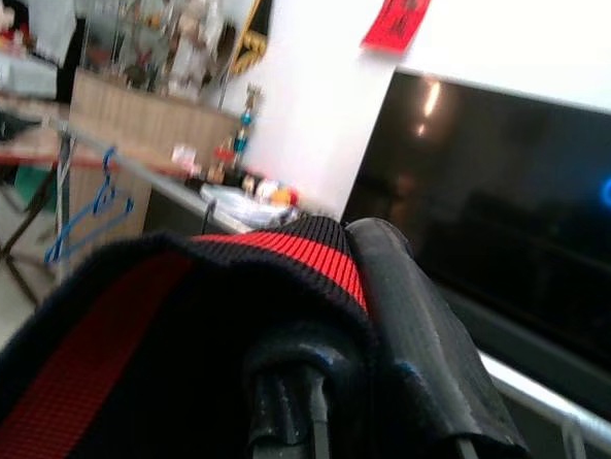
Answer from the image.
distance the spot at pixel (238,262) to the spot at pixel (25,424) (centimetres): 4.4
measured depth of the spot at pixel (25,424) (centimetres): 6.8
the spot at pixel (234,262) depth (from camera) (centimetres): 7.7
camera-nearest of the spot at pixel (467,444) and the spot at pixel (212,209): spot at pixel (467,444)
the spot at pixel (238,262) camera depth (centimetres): 7.7
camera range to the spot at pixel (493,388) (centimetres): 7.7
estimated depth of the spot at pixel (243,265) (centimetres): 7.8
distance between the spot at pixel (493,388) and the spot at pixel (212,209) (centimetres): 77.9
